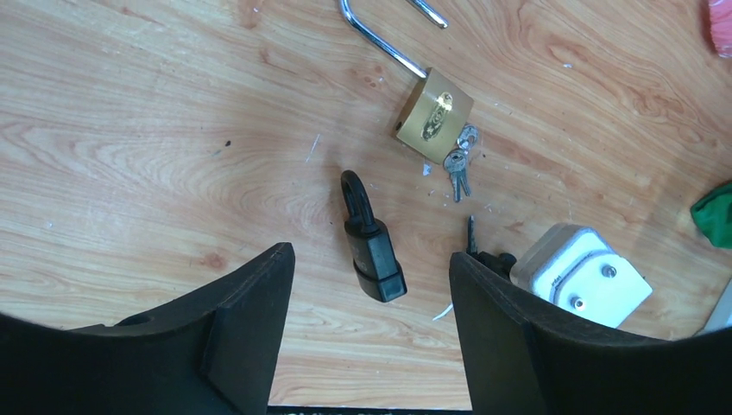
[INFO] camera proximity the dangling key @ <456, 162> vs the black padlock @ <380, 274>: black padlock
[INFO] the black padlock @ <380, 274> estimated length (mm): 91
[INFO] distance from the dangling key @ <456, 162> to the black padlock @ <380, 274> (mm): 119
